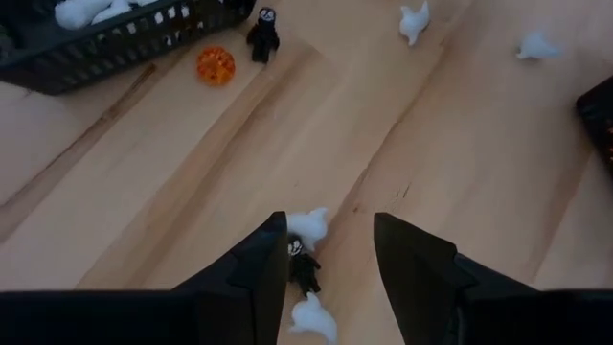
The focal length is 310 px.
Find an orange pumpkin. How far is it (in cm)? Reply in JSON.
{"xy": [215, 60], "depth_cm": 18.9}
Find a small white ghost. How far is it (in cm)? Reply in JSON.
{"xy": [416, 19], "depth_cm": 22.2}
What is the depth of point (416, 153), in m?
0.211
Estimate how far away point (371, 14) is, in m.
0.227
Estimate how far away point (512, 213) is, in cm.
21.5
